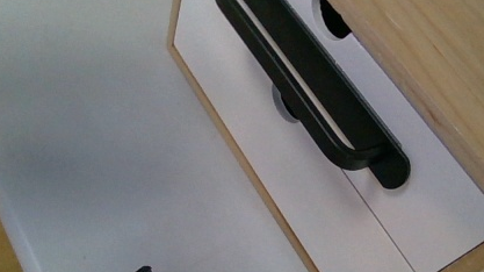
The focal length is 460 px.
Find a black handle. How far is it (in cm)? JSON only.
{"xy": [280, 42], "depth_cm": 30.4}
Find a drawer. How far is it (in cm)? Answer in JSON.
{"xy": [436, 216], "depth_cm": 26.4}
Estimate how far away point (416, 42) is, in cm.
26.8
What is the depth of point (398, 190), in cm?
28.2
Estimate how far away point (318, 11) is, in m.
0.298
